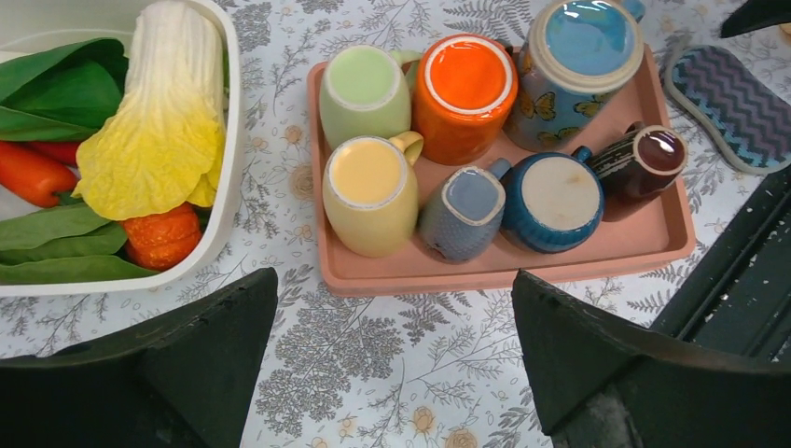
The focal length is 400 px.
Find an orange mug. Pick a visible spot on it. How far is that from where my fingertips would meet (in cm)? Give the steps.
Where the fingertips would meet: pixel (391, 279), depth ≈ 14.9 cm
Orange mug: pixel (468, 81), depth ≈ 32.0 cm
Ahead = object depth - fingertip depth = 32.0 - 14.9 = 17.1 cm
Right of the fingertips ≈ 5.9 cm
Down from the fingertips ≈ -13.6 cm
Total distance = sqrt(ahead^2 + right^2 + down^2) = sqrt(17.1^2 + 5.9^2 + (-13.6)^2) = 22.6 cm
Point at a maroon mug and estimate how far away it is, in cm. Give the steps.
Position in the image: (638, 165)
Edges: (614, 143), (657, 197)
Span in pixels = sqrt((657 - 614)^2 + (197 - 143)^2) = 69 px
Actual span ≈ 5.5 cm
Depth = focal length * actual span / span in pixels = 400 * 5.5 / 69 = 31.9 cm
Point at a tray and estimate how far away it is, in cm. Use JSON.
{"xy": [635, 245], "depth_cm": 37.2}
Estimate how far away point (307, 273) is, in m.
0.385
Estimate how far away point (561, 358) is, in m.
0.104
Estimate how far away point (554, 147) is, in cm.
37.7
